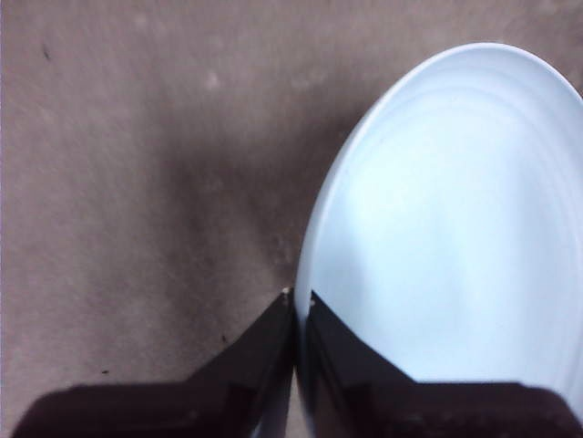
Operator: From where the camera stands, is the spot at pixel (25, 326) or the spot at pixel (219, 20) closer?
Robot: the spot at pixel (25, 326)
Operator: I want to know how far the spot at pixel (13, 36) is from the camera. No need to be exact.
Robot: 331 millimetres
Operator: Which one is deeper in the image, the plate at (446, 229) or the spot at pixel (490, 15)?
Robot: the spot at pixel (490, 15)
Operator: How far from the plate at (446, 229) is the spot at pixel (359, 280)? No need to be exact.
Robot: 53 millimetres
